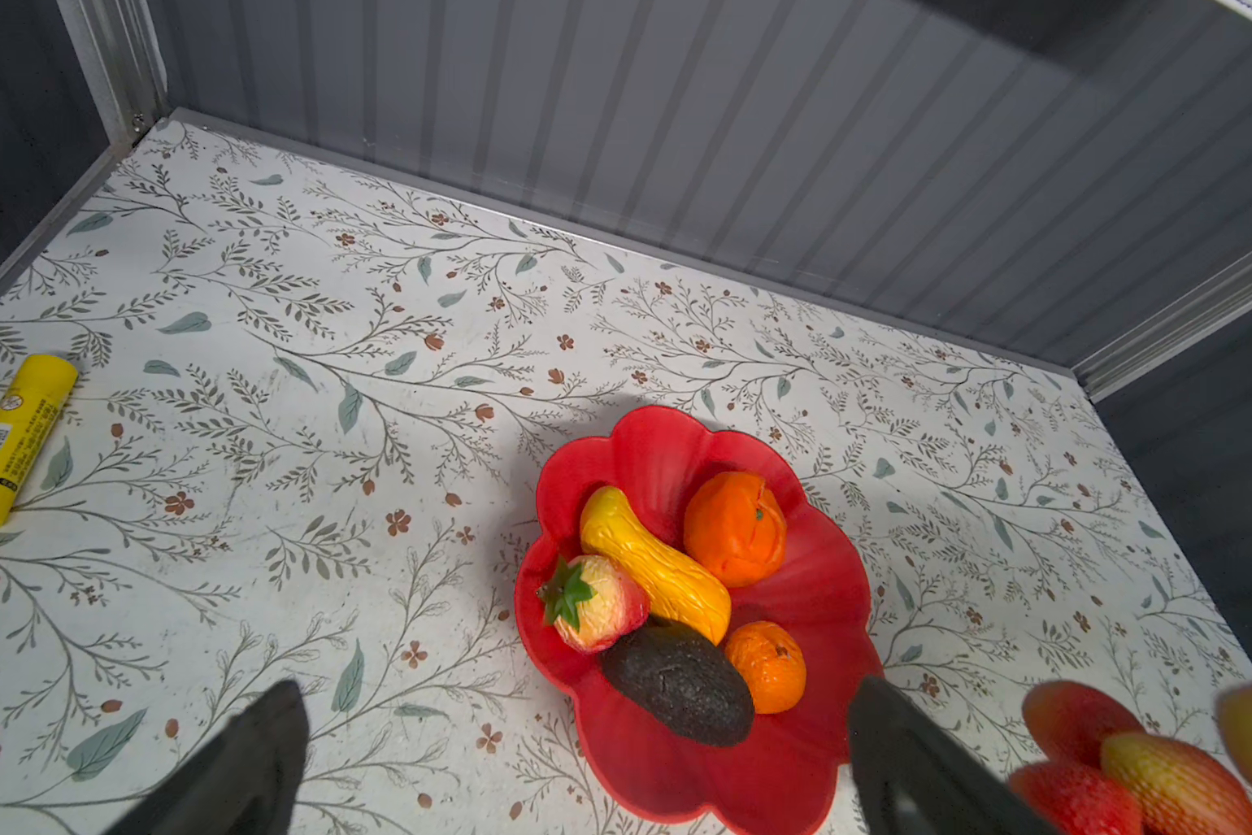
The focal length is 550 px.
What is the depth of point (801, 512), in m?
0.41
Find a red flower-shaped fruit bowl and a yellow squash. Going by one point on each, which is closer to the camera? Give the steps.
Red flower-shaped fruit bowl: at (767, 784), depth ≈ 31.5 cm
Yellow squash: at (686, 593), depth ≈ 35.1 cm
Compare the depths: 31.5 < 35.1
Answer: red flower-shaped fruit bowl
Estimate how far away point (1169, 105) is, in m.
0.51
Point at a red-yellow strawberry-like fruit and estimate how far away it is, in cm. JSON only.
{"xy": [1190, 797], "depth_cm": 17.7}
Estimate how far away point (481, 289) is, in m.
0.50
